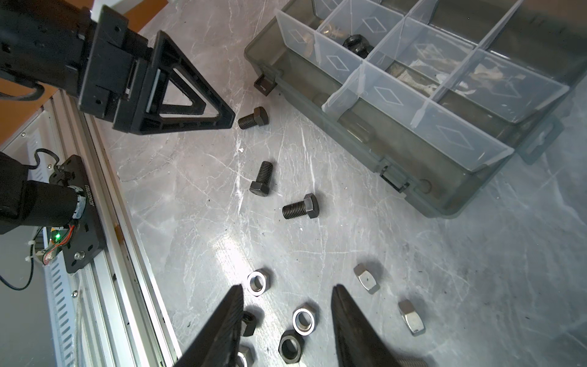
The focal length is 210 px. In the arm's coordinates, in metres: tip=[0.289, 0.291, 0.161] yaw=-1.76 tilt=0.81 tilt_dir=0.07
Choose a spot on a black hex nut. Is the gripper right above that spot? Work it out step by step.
Black hex nut: pixel (290, 346)
Going straight down, the gripper lands at: (320, 267)
Offset right in the picture ≈ -0.035 m
Offset up in the picture ≈ -0.072 m
Picture right, in the arm's axes = (cos(yaw), sin(yaw)) = (cos(-1.76), sin(-1.76)) = (-0.188, -0.982)
Picture up, in the arm's axes = (-sin(yaw), cos(yaw)) = (0.982, -0.188)
Move = offset right · picture right + offset up · picture up = -0.035 · (-0.188, -0.982) + (-0.072) · (0.982, -0.188) = (-0.064, 0.048) m
Target = tip + move = (0.289, 0.291) + (-0.064, 0.048) = (0.225, 0.339) m
Length of the move = √((-0.064)² + 0.048²) = 0.080 m
Lined up (within 0.02 m)? 0.080 ≥ 0.02, so no
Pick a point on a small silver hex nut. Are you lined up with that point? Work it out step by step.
Small silver hex nut: pixel (303, 317)
Going straight down, the gripper lands at: (320, 267)
Offset right in the picture ≈ -0.021 m
Offset up in the picture ≈ -0.047 m
Picture right, in the arm's axes = (cos(yaw), sin(yaw)) = (cos(-1.76), sin(-1.76)) = (-0.188, -0.982)
Picture up, in the arm's axes = (-sin(yaw), cos(yaw)) = (0.982, -0.188)
Move = offset right · picture right + offset up · picture up = -0.021 · (-0.188, -0.982) + (-0.047) · (0.982, -0.188) = (-0.042, 0.029) m
Target = tip + move = (0.289, 0.291) + (-0.042, 0.029) = (0.247, 0.320) m
Length of the move = √((-0.042)² + 0.029²) = 0.051 m
Lined up (within 0.02 m)? 0.051 ≥ 0.02, so no
